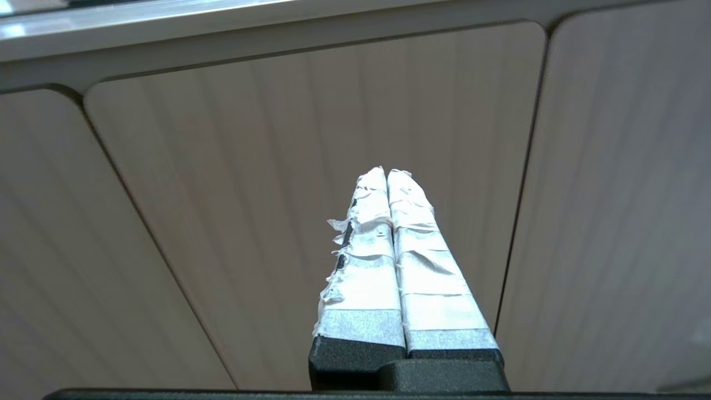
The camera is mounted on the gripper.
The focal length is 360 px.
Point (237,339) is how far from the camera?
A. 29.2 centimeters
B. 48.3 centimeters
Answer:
B. 48.3 centimeters
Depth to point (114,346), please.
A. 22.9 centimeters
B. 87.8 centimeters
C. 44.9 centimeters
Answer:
C. 44.9 centimeters
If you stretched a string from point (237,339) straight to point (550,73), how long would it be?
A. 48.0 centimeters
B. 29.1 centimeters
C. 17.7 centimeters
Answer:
A. 48.0 centimeters
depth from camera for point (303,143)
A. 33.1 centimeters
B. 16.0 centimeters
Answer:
A. 33.1 centimeters
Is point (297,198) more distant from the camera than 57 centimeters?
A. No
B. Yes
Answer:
A. No
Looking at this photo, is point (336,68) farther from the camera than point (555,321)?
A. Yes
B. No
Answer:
B. No
